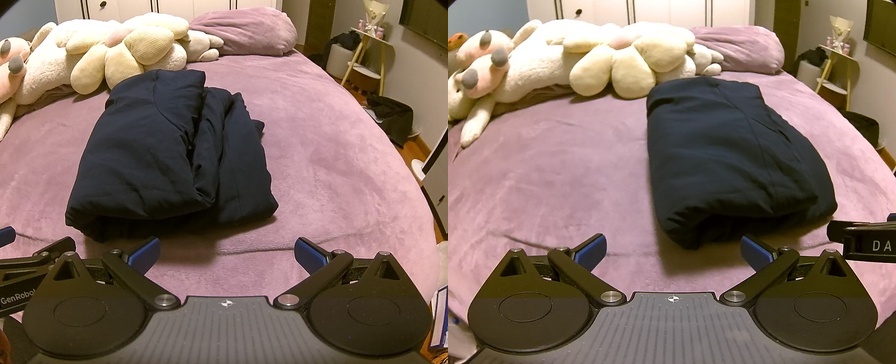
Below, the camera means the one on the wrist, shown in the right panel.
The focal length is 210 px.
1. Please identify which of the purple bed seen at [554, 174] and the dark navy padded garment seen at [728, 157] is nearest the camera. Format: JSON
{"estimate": "dark navy padded garment"}
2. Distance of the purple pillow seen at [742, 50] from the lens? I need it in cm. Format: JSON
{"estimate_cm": 76.7}
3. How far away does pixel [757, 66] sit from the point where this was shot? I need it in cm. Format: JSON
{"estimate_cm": 79.2}
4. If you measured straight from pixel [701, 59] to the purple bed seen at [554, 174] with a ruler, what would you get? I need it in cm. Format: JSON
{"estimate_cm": 70.9}
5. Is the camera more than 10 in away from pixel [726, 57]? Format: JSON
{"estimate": true}
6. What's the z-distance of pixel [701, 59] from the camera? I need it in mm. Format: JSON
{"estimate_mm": 735}
